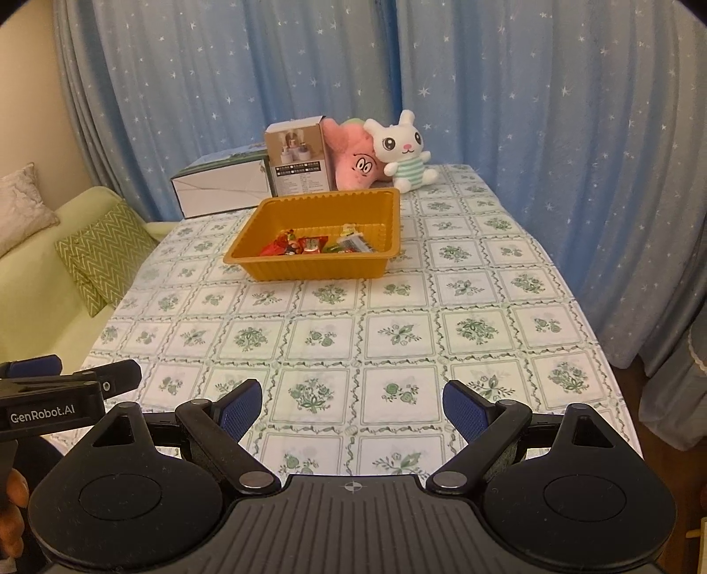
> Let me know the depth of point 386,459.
29.7 cm.
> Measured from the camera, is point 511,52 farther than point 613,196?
No.
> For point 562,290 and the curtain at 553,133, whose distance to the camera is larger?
The curtain at 553,133.
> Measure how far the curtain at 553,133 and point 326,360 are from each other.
89.2 cm.
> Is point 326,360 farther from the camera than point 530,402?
Yes.
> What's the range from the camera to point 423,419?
32.5 cm.
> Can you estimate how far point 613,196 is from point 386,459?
107.7 cm.
